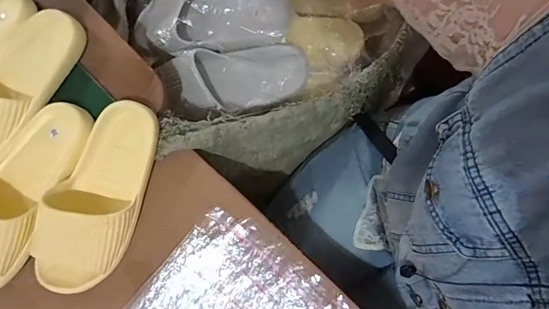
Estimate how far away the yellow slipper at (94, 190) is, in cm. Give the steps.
Edges: (133, 101), (57, 292)
Physical span across the view ≈ 25.3 cm
Span in the image = √((133 - 57)² + (292 - 101)²) = 206 px
Focal length ≈ 370 px
Distance from the camera = focal length × physical span / span in the image = 370 × 25.3 / 206 = 45.4 cm
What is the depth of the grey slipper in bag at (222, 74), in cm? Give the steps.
Edges: (155, 72), (306, 63)
Physical span across the view ≈ 24.5 cm
Span in the image = √((306 - 155)² + (72 - 63)²) = 151 px
Distance from the camera = focal length × physical span / span in the image = 370 × 24.5 / 151 = 60.0 cm
